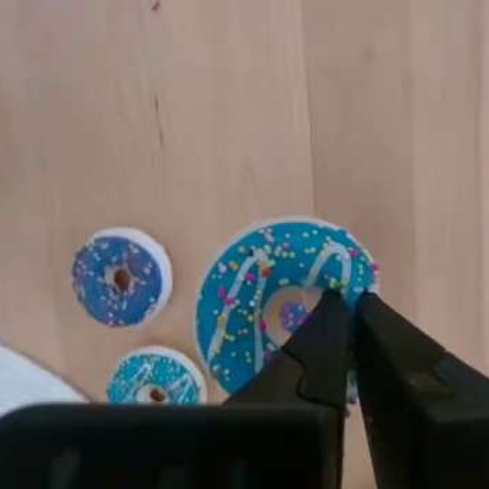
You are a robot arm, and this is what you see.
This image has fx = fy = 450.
**Question:** A person stands in front of the camera, facing it. Which of their hands, right or left, is nearer to the small blue donut at (159, 378)?
A) left B) right
**Answer:** B

**Question:** If the screen darkens row by row starting at the bottom, which of the blue sprinkled donut at (121, 276) or the small blue donut at (159, 378) goes dark first?
A) the small blue donut B) the blue sprinkled donut
**Answer:** A

**Question:** Would a gripper starting at the right edge of the image have more or less risk of hitting the blue sprinkled donut at (121, 276) than one at the left edge?
A) less B) more
**Answer:** A

